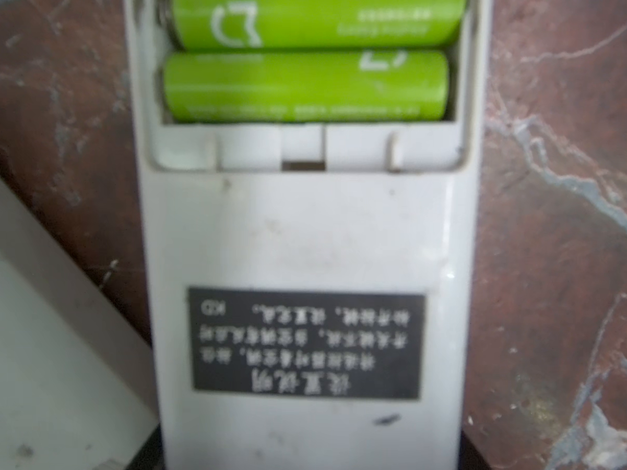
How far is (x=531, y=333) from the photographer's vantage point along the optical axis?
0.300 ft

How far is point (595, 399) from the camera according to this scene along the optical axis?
0.099 metres

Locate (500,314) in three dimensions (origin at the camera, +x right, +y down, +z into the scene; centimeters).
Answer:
(4.7, 1.8, 9.0)

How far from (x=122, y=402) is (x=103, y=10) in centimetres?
7.8

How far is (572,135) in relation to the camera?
0.074 metres

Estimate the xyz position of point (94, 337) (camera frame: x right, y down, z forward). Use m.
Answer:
(-0.049, 0.021, 0.081)

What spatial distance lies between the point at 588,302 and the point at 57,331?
0.402 ft

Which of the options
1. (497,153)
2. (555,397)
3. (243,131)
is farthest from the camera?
(555,397)

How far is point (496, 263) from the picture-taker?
0.278ft

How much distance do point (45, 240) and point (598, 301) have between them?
131 millimetres

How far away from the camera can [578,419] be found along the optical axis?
10.1 cm

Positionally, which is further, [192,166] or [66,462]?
[66,462]

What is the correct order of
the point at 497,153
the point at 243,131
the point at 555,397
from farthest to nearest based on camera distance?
the point at 555,397, the point at 497,153, the point at 243,131

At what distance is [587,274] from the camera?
0.280 ft

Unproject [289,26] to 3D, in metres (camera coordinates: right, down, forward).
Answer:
(-0.004, -0.030, 0.053)

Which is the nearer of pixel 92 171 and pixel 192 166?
pixel 192 166

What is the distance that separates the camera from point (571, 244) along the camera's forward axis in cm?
8.3

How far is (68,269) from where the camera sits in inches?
3.22

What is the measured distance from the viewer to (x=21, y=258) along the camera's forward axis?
73 mm

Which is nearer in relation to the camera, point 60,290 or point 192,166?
point 192,166

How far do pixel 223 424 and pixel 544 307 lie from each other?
3.09 inches

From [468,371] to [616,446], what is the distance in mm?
52
